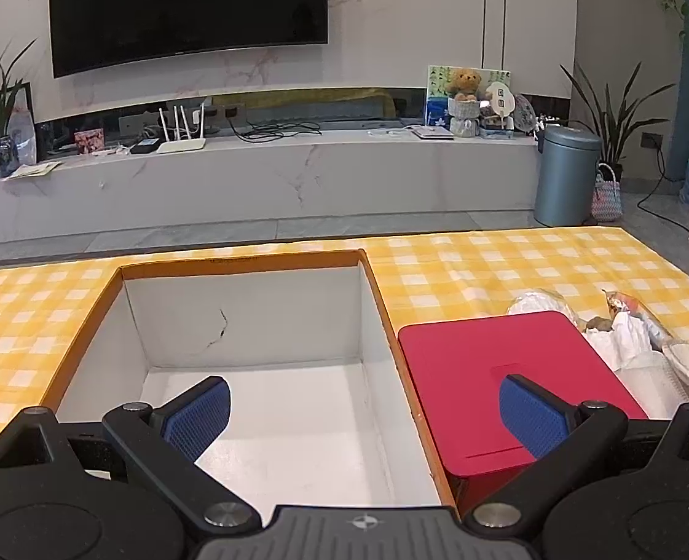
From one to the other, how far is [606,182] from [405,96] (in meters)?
0.98

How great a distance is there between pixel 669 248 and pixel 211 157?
1933 millimetres

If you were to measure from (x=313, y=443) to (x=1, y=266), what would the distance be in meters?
1.91

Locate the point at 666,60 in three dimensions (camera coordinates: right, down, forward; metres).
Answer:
(1.756, -1.207, 1.851)

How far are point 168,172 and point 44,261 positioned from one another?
0.64 metres

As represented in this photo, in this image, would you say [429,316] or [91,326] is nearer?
[91,326]

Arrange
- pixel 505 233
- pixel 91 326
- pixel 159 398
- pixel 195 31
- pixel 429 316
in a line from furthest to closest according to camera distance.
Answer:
pixel 195 31 > pixel 505 233 > pixel 429 316 > pixel 159 398 > pixel 91 326

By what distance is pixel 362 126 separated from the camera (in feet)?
6.37

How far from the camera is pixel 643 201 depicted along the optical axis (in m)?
2.09

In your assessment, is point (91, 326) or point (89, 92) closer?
point (91, 326)

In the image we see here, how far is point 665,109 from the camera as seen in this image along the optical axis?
2.00 meters

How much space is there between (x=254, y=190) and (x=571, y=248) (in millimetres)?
1372

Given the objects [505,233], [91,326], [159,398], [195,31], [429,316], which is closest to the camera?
[91,326]

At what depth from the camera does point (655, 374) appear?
0.909ft

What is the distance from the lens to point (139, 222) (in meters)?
1.79

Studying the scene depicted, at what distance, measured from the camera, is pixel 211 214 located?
1.81 meters

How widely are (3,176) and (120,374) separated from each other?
2.00 meters

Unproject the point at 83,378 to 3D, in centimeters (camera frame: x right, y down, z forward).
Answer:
(-17.9, 6.8, 27.3)

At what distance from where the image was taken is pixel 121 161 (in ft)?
5.45

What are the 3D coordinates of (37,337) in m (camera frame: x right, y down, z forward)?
(-0.366, 0.070, 0.455)

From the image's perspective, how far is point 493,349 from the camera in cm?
25.9

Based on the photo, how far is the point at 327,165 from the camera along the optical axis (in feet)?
5.80

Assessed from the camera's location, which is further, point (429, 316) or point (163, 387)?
point (429, 316)
